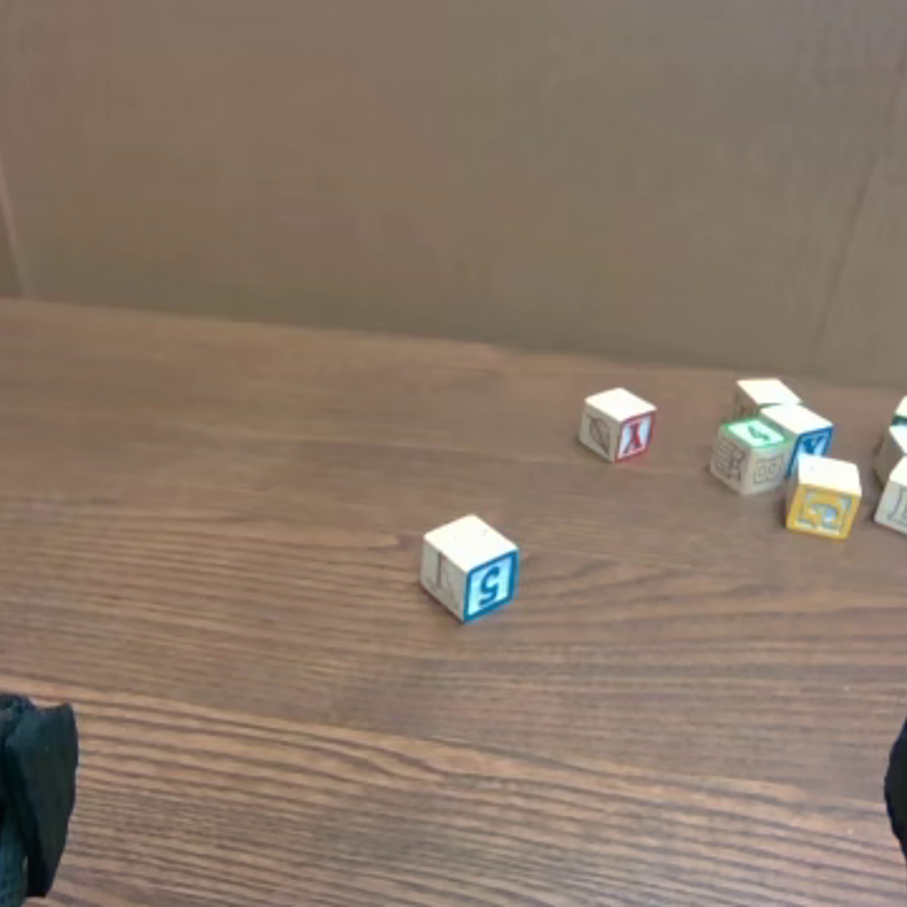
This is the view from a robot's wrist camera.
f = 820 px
Which would survive longer if the image were gradually cropped from the right: the green-faced cube at pixel x=754, y=444 or the white-sided cube at pixel x=467, y=555? Format: JSON
Answer:
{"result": "the white-sided cube"}
Would lifting the pale cube at pixel x=618, y=416 straight up in the picture leave it on the left side of the image? Format: JSON
Answer:
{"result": "no"}
If arms enter from the left and right edges of the photo and the nearer arm always does the grasp, should the left arm take the pale cube at pixel x=618, y=416? Format: JSON
Answer:
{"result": "no"}
